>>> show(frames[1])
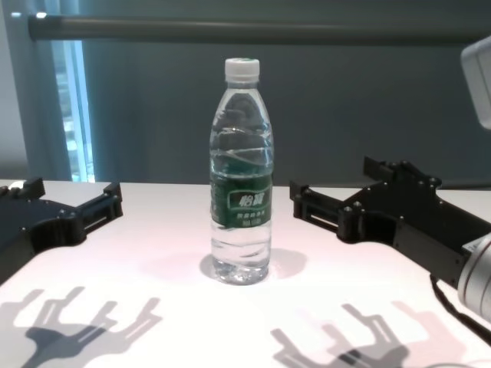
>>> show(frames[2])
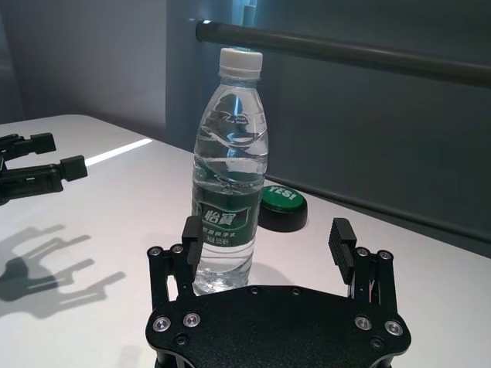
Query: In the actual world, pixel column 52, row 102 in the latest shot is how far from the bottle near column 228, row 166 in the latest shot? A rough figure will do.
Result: 0.81 metres
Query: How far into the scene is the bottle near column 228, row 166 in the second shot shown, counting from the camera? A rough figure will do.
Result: 0.24 metres
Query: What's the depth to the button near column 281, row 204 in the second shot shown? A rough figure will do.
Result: 0.41 metres
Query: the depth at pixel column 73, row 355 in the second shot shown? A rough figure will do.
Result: 0.23 metres
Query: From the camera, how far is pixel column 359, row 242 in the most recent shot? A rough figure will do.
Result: 0.42 metres
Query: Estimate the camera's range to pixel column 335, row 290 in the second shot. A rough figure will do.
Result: 0.33 metres
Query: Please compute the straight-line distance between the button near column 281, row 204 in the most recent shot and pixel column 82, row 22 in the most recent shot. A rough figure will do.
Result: 0.64 metres
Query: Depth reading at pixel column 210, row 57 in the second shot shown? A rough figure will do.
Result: 0.84 metres
